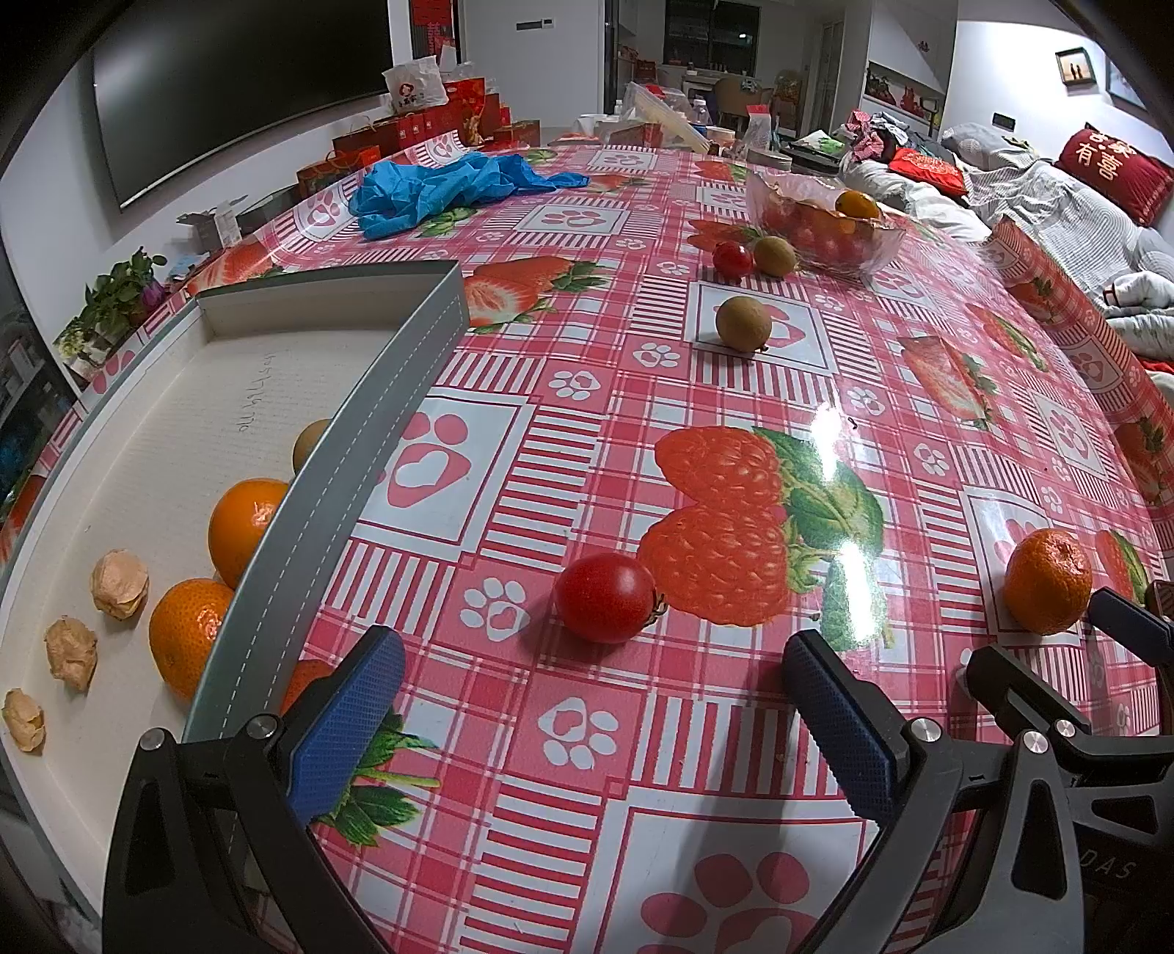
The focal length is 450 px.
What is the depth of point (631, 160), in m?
0.424
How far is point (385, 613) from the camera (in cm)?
11.8
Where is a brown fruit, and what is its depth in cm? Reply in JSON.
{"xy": [743, 323], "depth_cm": 17.2}
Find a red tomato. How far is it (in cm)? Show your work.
Pixel: (605, 597)
Endpoints: (558, 611), (654, 585)
Size in pixels = sqrt((654 - 558)^2 + (611 - 585)^2) = 99 px
Physical size ≈ 2.4 cm
Distance = focal length * physical size / size in pixels = 450 * 2.4 / 99 = 10.9 cm
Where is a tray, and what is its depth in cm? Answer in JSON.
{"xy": [210, 409], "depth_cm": 16.7}
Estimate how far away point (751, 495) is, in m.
0.142
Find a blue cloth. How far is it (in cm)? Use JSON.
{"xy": [393, 197], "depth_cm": 30.5}
